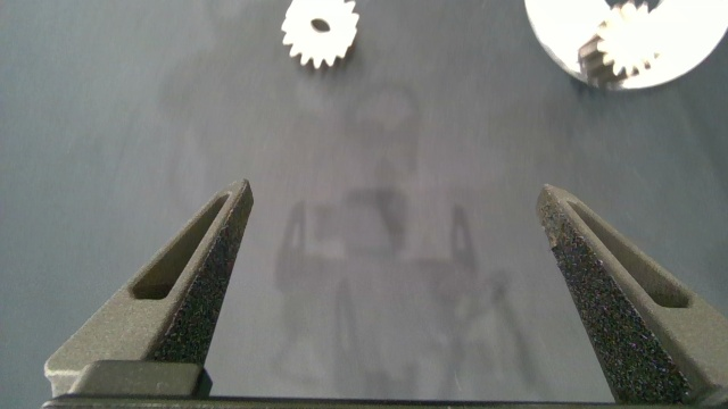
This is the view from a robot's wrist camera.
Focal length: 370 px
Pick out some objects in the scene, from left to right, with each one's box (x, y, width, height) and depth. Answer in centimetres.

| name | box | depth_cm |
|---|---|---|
| white plastic gear | [282, 0, 77, 68] | 22.5 |
| white plastic gear | [597, 1, 62, 76] | 22.1 |

